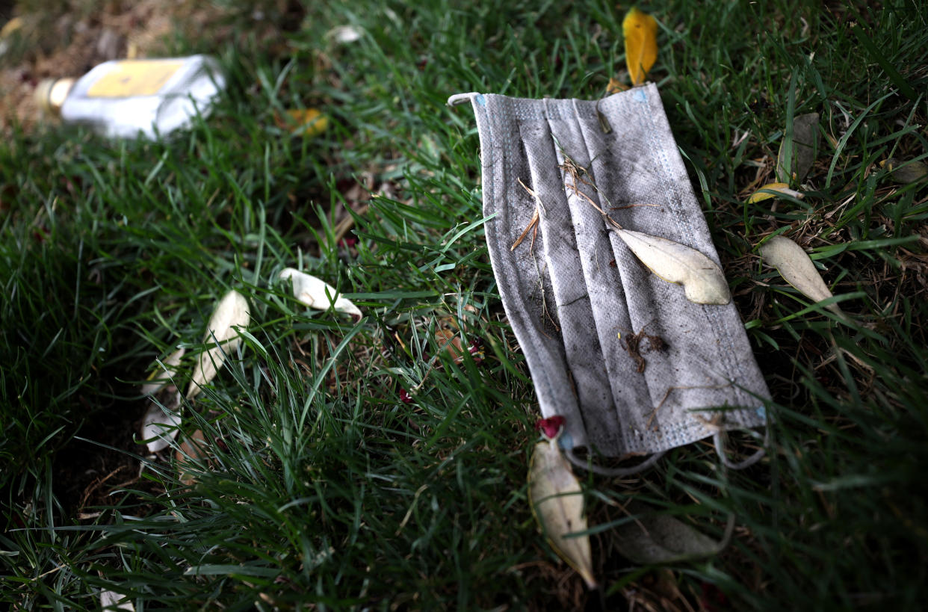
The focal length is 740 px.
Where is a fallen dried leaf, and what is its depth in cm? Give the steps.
Pixel: (560, 506)
Endpoints: (539, 443), (591, 588)
Span in the image = √((591 − 539)² + (588 − 443)²) = 154 px
Actual span ≈ 5.8 cm
Distance from the camera = focal length × actual span / span in the image = 740 × 5.8 / 154 = 27.9 cm
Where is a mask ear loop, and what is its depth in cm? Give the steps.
Pixel: (613, 469)
Endpoints: (567, 458), (663, 456)
Span in the image = √((663 − 567)² + (458 − 456)²) = 96 px
Actual span ≈ 3.7 cm
Distance from the camera = focal length × actual span / span in the image = 740 × 3.7 / 96 = 28.5 cm
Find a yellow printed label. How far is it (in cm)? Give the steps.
Pixel: (134, 78)
Endpoints: (87, 90), (183, 64)
Span in the image = √((183 − 87)² + (90 − 64)²) = 99 px
Actual span ≈ 6.6 cm
Distance from the camera = focal length × actual span / span in the image = 740 × 6.6 / 99 = 49.3 cm
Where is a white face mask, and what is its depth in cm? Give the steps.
Pixel: (601, 285)
Endpoints: (537, 102), (674, 447)
Span in the image = √((674 − 537)² + (447 − 102)²) = 371 px
Actual span ≈ 15.8 cm
Distance from the camera = focal length × actual span / span in the image = 740 × 15.8 / 371 = 31.5 cm
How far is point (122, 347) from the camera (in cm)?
40.2
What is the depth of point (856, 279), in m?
0.310
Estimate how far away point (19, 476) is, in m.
0.347
